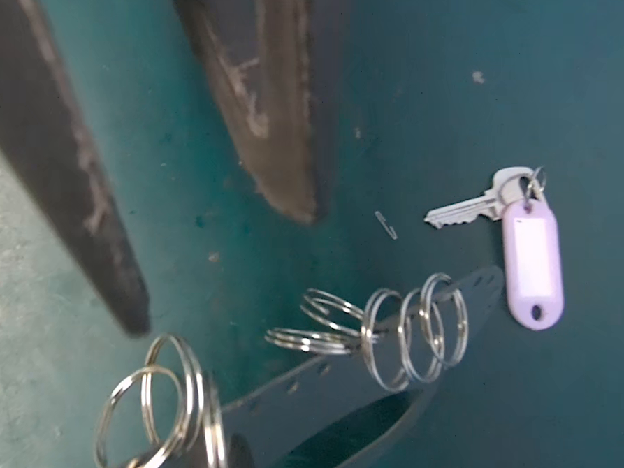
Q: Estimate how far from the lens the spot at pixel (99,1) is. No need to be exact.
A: Around 17 centimeters.
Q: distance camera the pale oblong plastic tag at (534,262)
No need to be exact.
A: Around 22 centimeters.
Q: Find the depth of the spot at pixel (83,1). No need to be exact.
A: Around 17 centimeters.
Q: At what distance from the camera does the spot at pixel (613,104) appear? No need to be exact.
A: Around 25 centimeters.
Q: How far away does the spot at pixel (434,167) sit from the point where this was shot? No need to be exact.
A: Around 21 centimeters.
